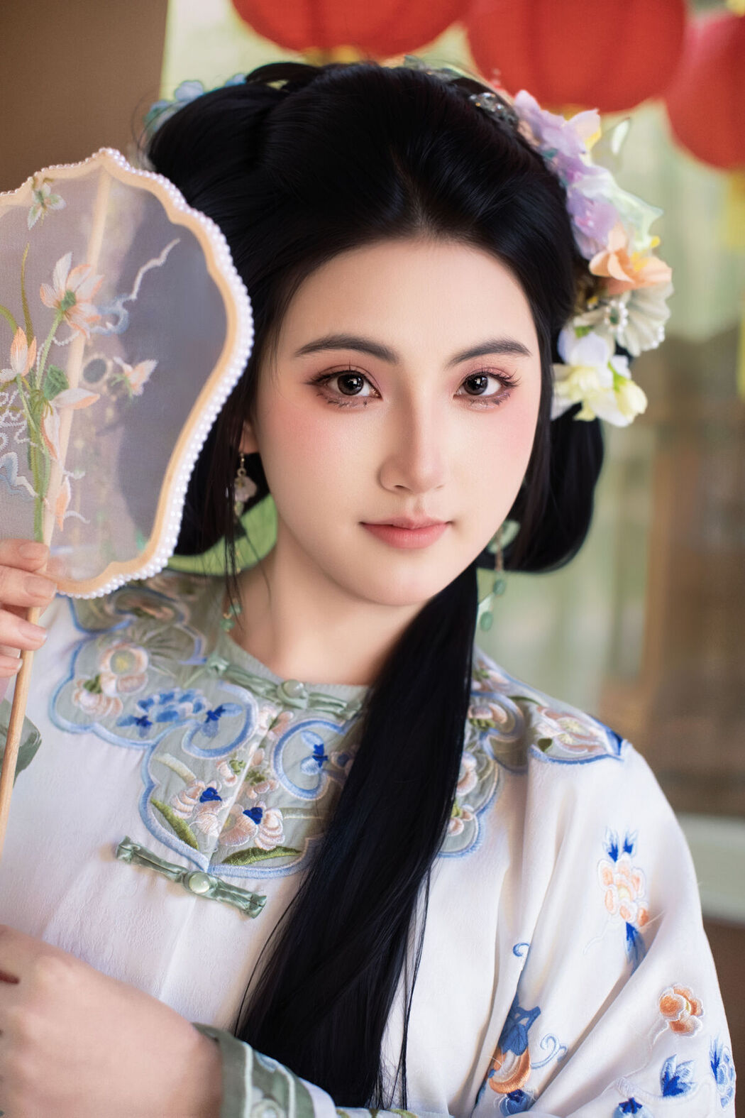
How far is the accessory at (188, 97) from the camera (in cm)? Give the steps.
Opposite edges: (144, 136), (244, 74)
Actual span ~ 6.6 cm
Span in the image = sqrt((244 - 144)**2 + (136 - 74)**2) = 118 px
Focal length ~ 1520 px
Depth = focal length * actual span / span in the image = 1520 * 6.6 / 118 = 85.0 cm
